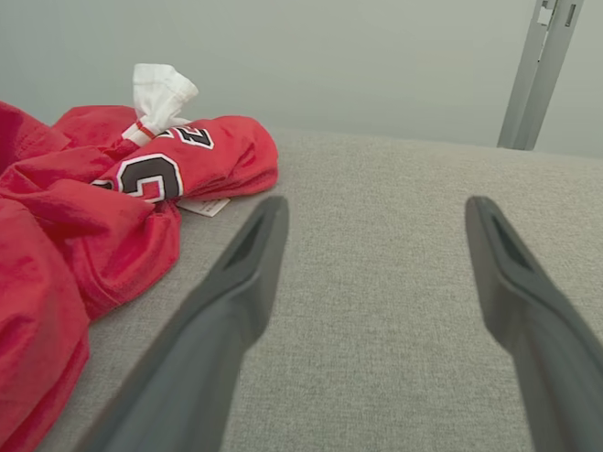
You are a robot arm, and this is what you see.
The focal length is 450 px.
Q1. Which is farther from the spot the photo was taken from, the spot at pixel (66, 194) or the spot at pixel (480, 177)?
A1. the spot at pixel (480, 177)

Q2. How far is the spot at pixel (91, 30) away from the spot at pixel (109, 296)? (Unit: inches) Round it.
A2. 26 inches

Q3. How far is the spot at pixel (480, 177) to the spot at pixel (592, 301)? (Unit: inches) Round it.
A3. 7 inches

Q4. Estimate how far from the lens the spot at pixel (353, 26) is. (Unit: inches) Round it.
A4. 27 inches

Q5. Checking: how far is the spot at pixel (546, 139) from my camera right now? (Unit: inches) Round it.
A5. 30 inches

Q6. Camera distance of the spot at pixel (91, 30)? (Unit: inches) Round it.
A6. 29 inches

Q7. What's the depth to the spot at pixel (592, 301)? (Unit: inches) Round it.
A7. 11 inches

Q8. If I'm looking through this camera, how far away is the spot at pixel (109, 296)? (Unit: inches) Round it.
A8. 10 inches

